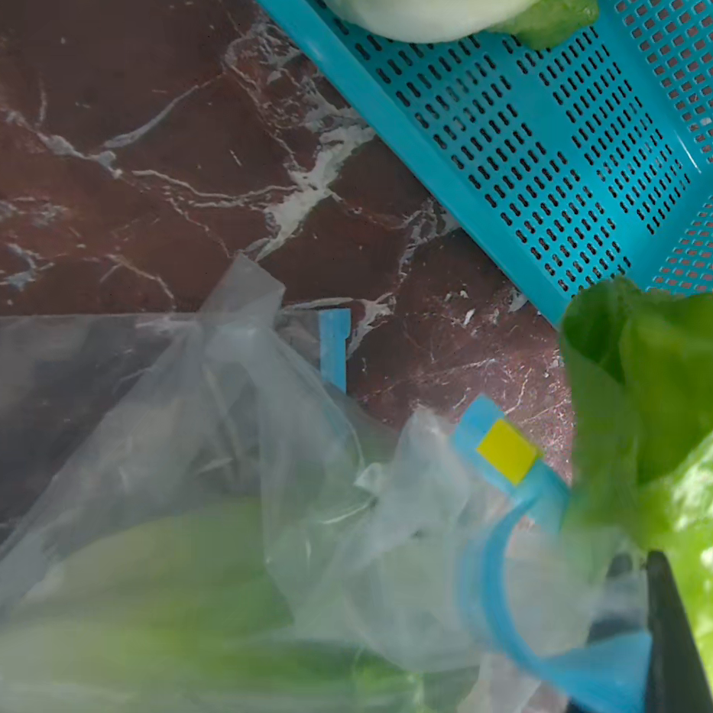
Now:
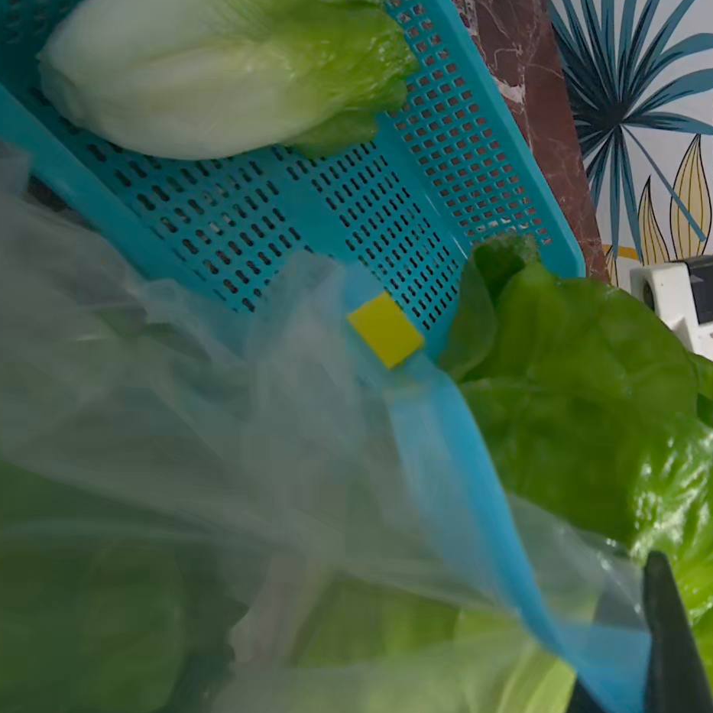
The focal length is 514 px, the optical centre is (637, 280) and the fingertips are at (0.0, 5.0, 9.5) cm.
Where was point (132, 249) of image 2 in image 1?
[399, 145]
